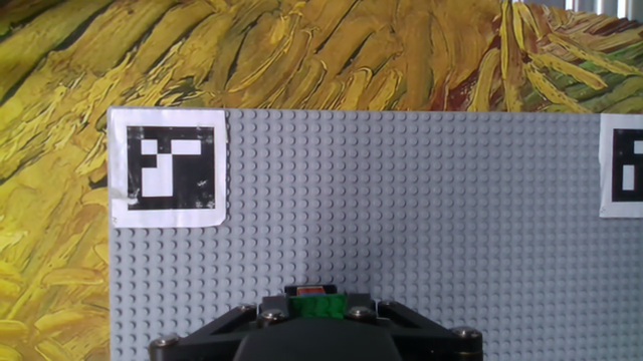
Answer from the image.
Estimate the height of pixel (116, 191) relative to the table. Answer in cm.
About 0.0 centimeters.
